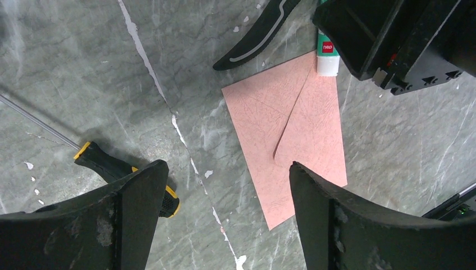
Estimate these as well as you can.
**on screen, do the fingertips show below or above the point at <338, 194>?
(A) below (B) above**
(B)

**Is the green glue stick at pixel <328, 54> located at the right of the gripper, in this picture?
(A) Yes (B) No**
(A)

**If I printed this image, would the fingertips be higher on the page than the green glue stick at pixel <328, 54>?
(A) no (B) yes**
(A)

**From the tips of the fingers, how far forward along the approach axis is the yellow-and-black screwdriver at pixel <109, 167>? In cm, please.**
0.8 centimetres.

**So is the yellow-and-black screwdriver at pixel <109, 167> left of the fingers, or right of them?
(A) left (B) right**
(A)

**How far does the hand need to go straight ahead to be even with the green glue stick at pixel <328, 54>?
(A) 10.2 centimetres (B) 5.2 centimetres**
(A)

